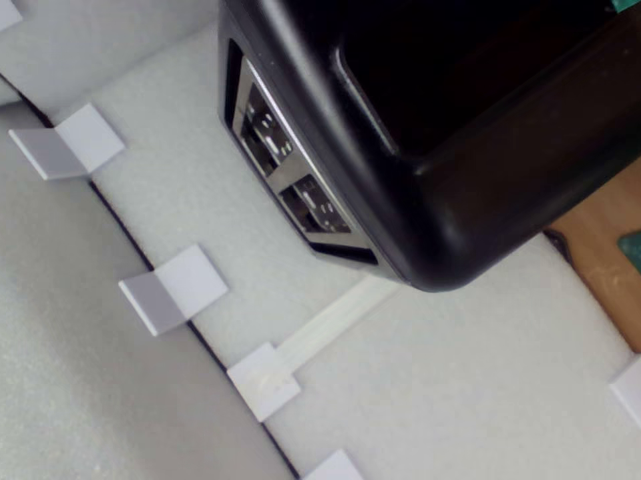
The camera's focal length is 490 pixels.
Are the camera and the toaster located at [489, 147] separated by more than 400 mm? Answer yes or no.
No.
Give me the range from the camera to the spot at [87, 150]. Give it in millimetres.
560
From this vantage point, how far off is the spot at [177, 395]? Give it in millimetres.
469
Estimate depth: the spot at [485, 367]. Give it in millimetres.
524
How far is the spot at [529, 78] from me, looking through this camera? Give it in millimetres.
235
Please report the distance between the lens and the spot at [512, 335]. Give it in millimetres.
530
